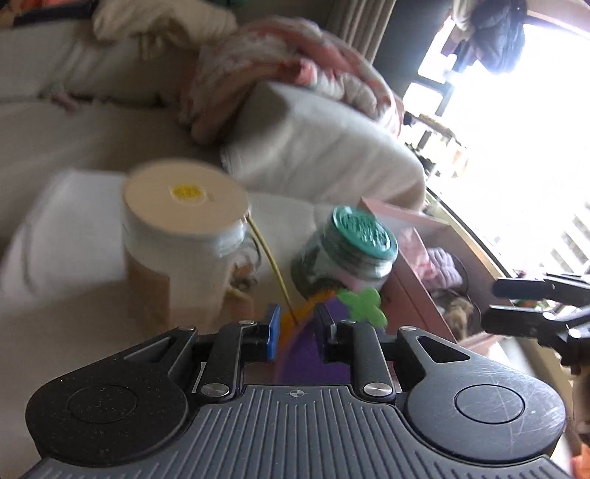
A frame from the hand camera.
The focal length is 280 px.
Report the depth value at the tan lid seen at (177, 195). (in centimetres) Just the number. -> 13.7
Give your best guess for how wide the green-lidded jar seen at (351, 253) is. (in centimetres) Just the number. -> 7.3
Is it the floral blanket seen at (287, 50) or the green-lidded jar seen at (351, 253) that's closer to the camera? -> green-lidded jar
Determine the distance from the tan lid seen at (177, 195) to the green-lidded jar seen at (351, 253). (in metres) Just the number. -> 0.133
